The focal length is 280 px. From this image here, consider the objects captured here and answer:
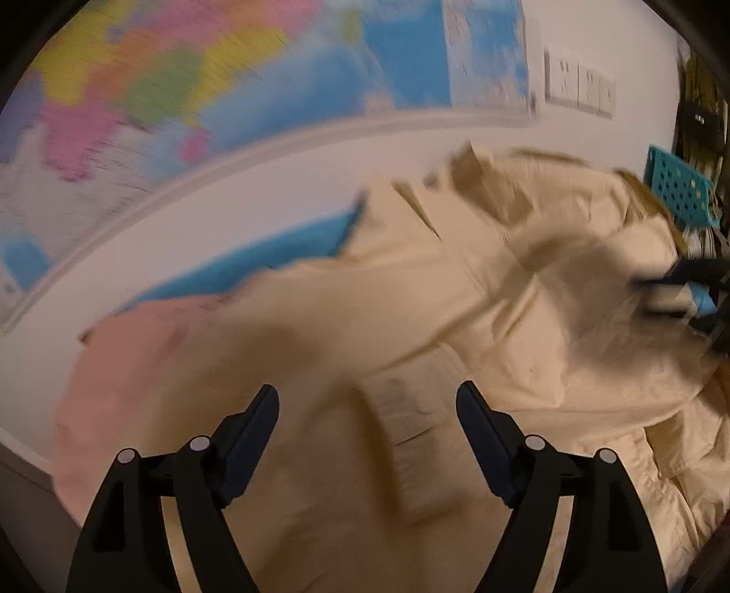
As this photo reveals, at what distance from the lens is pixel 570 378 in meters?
0.169

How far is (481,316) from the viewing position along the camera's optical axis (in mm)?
212

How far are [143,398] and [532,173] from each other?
1.401 feet

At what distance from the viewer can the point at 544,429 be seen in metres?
0.150

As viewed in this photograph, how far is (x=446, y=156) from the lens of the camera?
293 mm

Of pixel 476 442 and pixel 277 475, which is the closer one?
pixel 476 442

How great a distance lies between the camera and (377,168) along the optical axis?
0.282 metres

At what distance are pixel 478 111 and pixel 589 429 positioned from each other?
0.350m

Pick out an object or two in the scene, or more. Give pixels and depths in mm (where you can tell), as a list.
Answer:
- coloured wall map [183,82]
- large rumpled garment [411,319]: 211 mm
- teal perforated basket [675,187]

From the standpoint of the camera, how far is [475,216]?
0.267m

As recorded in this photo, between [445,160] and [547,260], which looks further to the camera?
[445,160]

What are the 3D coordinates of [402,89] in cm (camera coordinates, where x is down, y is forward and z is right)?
(-23.2, 22.2, 3.8)

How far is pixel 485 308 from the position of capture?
0.218 metres

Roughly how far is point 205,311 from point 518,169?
1.141ft

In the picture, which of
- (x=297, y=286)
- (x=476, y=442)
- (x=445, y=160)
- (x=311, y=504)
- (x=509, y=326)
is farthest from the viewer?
(x=445, y=160)

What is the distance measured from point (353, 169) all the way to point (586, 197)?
0.265m

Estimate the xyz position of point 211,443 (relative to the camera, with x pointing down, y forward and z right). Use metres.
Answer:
(0.040, 0.069, -0.047)

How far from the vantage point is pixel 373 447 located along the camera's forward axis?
0.519ft
